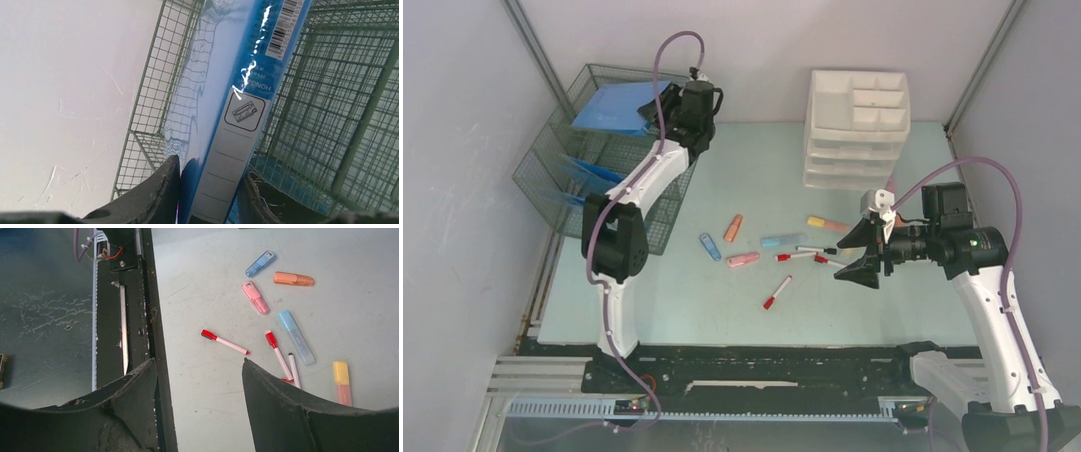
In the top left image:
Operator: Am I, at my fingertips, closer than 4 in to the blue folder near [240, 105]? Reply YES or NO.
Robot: YES
